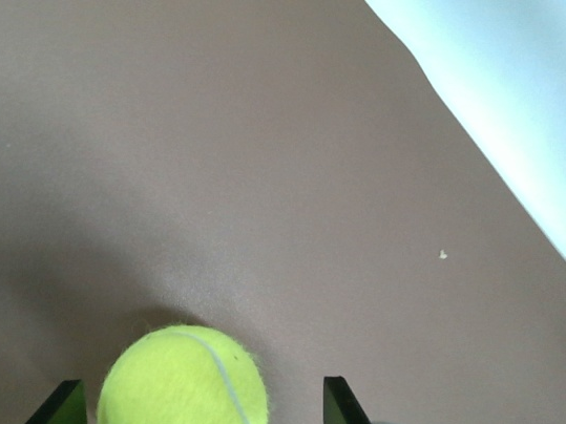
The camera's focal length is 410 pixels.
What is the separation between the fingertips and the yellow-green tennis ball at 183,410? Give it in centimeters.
About 3.4 cm
